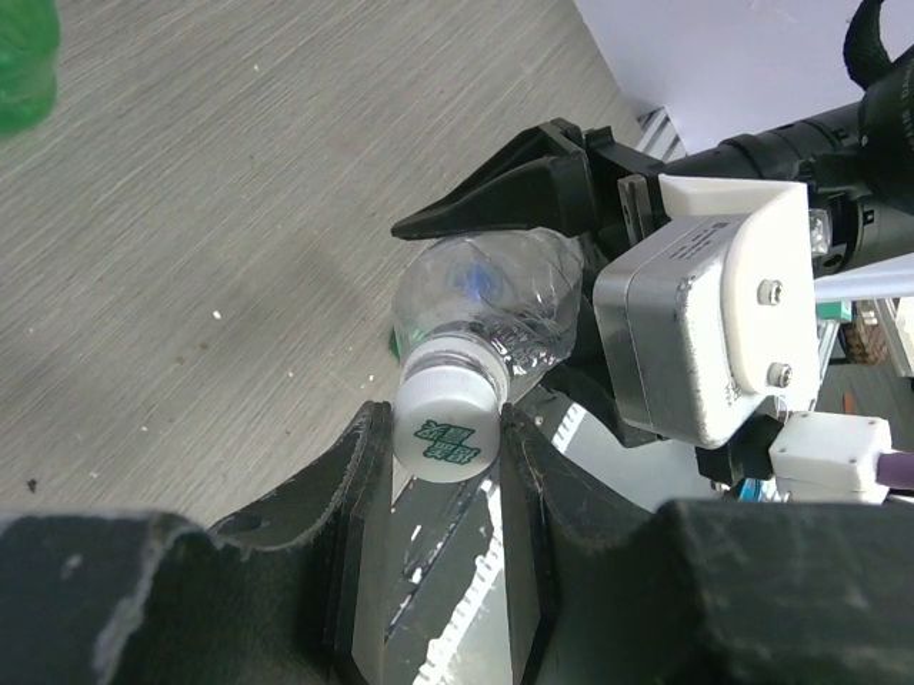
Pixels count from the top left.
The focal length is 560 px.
[request] Viewing this photo the right way up, on which side of the small round white plastic cap at (446, 406) does the green bottle at (30, 27) appear: left or right?
[reply] Left.
[request] In 'from the camera, the green bottle at (30, 27) is on the ___ of the small round white plastic cap at (446, 406)', which option is correct, right or left?
[reply] Left.
[request] If objects were handed over in order from the top of the image to the bottom, which of the small round white plastic cap at (446, 406) or the green bottle at (30, 27) would be handed over last?
[reply] The small round white plastic cap.
[request] Would the small round white plastic cap at (446, 406) need a longer hook than the green bottle at (30, 27) to pull it in to the camera?
[reply] No.
